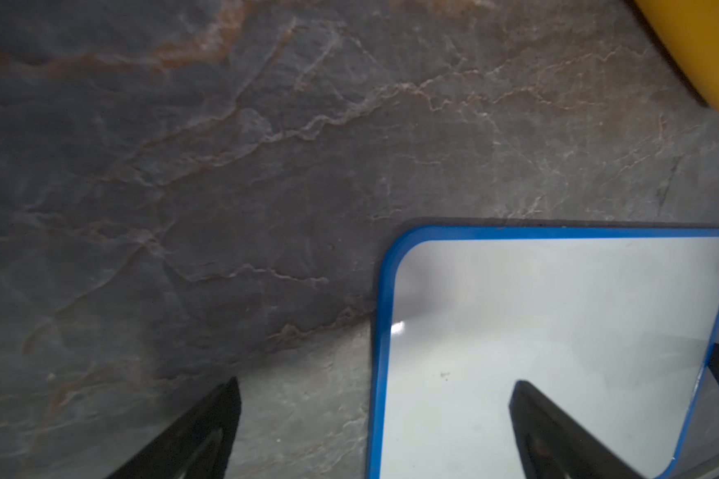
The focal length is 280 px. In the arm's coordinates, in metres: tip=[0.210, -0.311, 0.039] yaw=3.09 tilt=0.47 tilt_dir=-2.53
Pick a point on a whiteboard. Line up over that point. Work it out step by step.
Whiteboard: at (583, 311)
Spot straight below the gripper: (346, 360)
Offset right in the picture: about 0.142 m
Offset up in the picture: about 0.000 m
Picture right, in the arm's axes = (cos(yaw), sin(yaw)) = (cos(3.09), sin(3.09)) = (-0.999, 0.052)
Picture up, in the arm's axes = (-sin(yaw), cos(yaw)) = (-0.052, -0.999)
Move = offset right * picture right + offset up * picture up = 0.142 * (-0.999, 0.052) + 0.000 * (-0.052, -0.999) = (-0.142, 0.007) m
New position = tip + move = (0.210, -0.311) + (-0.142, 0.007) = (0.068, -0.304) m
Distance to move = sqrt((-0.142)^2 + 0.007^2) = 0.142 m
Lined up already (within 0.02 m)? 0.142 >= 0.02, so no
